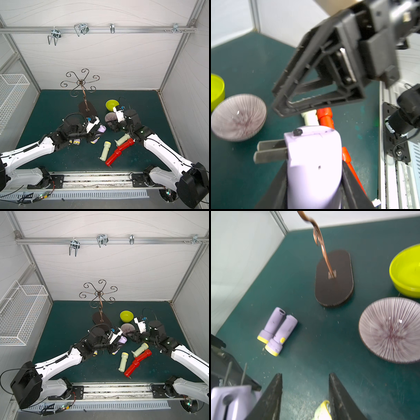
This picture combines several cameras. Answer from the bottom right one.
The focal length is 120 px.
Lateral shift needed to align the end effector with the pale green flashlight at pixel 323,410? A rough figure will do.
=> right 0.04 m
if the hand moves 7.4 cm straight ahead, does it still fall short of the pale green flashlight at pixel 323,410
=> no
